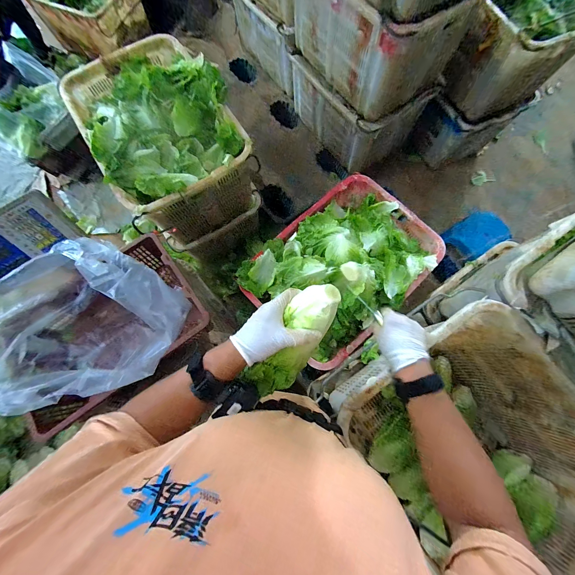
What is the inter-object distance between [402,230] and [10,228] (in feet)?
3.80

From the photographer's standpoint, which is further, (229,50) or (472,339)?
(229,50)

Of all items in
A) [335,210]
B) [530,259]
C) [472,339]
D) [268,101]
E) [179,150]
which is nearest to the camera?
[530,259]

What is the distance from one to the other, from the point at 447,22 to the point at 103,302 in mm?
1393

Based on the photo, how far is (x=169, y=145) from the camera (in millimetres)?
812

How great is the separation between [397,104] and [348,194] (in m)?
0.41

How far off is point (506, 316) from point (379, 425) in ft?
1.54

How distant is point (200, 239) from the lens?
1.13 m

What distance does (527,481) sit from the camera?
67.7 cm

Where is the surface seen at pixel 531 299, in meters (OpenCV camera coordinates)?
(0.556, 0.026, 0.562)

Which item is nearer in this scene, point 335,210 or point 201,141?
point 201,141

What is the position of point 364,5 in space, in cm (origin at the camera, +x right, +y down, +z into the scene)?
(23.4, -85.9, 75.1)

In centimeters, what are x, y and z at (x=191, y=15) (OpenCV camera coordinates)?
(-70.8, -199.4, 180.9)

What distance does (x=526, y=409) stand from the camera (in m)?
0.63

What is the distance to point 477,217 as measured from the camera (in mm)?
1172

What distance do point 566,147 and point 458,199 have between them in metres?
0.77

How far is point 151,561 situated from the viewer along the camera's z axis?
0.16 meters

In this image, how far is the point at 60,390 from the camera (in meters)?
0.47

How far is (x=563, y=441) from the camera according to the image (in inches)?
24.66

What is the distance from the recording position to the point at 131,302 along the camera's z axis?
0.46m

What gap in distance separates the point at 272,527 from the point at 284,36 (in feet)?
5.71

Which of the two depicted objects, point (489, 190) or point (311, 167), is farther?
point (489, 190)

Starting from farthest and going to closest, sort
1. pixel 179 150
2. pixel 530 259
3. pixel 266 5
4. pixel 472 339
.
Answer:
pixel 266 5, pixel 179 150, pixel 472 339, pixel 530 259
